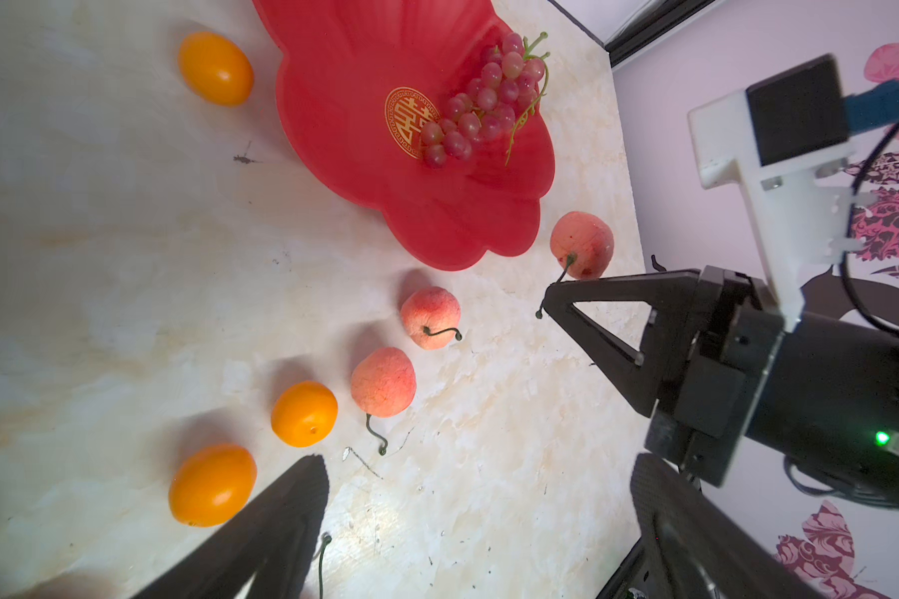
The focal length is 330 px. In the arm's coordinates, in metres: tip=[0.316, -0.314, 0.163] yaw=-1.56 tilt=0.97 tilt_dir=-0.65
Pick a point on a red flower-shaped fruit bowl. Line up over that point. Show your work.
Red flower-shaped fruit bowl: at (376, 57)
Where the gripper would land: (322, 428)
Error right in the picture ≈ 0.019 m
Error up in the picture ≈ 0.257 m
Picture right, in the arm's axes = (cos(yaw), sin(yaw)) = (cos(-1.56), sin(-1.56)) = (0.011, -1.000)
Picture up, in the arm's axes = (-sin(yaw), cos(yaw)) = (1.000, 0.011)
Move = error right · picture right + error up · picture up = 0.019 · (0.011, -1.000) + 0.257 · (1.000, 0.011) = (0.257, -0.016) m
New position = tip + move = (0.316, -0.314) + (0.257, -0.016) = (0.573, -0.330) m
Distance to move = √(0.257² + (-0.016)²) = 0.257 m
Lined up already (within 0.02 m)? 0.257 ≥ 0.02, so no
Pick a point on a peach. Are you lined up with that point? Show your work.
Peach: at (429, 310)
Where the gripper would land: (322, 428)
Error right in the picture ≈ 0.061 m
Error up in the picture ≈ 0.067 m
Picture right, in the arm's axes = (cos(yaw), sin(yaw)) = (cos(-1.56), sin(-1.56)) = (0.011, -1.000)
Picture up, in the arm's axes = (-sin(yaw), cos(yaw)) = (1.000, 0.011)
Move = error right · picture right + error up · picture up = 0.061 · (0.011, -1.000) + 0.067 · (1.000, 0.011) = (0.068, -0.060) m
New position = tip + move = (0.316, -0.314) + (0.068, -0.060) = (0.384, -0.374) m
Distance to move = √(0.068² + (-0.060)²) = 0.091 m
Lined up (within 0.02 m)? 0.091 ≥ 0.02, so no
